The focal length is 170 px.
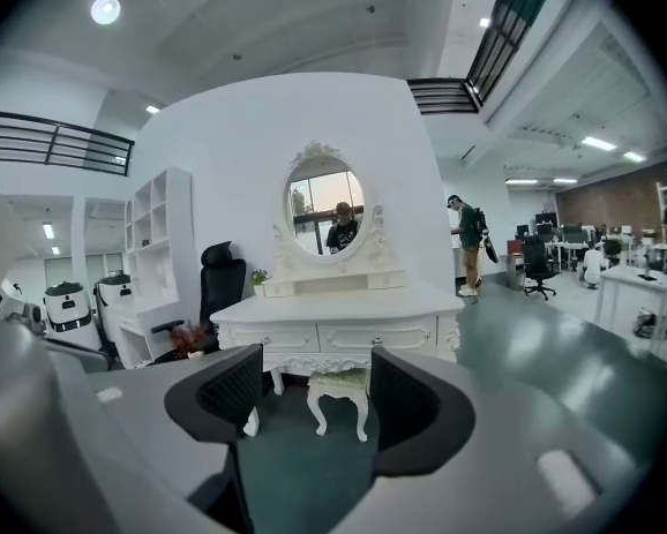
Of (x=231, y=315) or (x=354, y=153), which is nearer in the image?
(x=231, y=315)

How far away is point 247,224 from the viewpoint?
3.578 ft

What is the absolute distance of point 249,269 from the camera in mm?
1118

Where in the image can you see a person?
(465,245)

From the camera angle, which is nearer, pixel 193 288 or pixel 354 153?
pixel 354 153

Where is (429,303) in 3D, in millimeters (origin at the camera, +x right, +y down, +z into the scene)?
(321, 123, 540)

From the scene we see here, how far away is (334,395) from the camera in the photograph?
2.202 ft

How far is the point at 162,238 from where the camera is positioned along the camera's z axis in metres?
1.065

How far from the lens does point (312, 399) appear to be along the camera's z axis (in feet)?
2.297

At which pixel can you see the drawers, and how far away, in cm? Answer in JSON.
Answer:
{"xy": [331, 339], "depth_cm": 58.4}

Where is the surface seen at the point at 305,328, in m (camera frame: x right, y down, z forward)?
(-0.099, 0.219, 0.597)

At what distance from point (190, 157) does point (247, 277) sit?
135.8 cm

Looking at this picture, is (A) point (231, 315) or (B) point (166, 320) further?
(B) point (166, 320)

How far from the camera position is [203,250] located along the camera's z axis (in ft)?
4.052

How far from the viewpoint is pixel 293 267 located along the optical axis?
98.7 centimetres

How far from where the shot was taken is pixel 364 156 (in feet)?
2.833

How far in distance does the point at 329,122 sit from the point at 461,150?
9.615ft

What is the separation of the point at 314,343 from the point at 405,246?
0.655 m

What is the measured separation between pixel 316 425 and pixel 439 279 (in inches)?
41.30
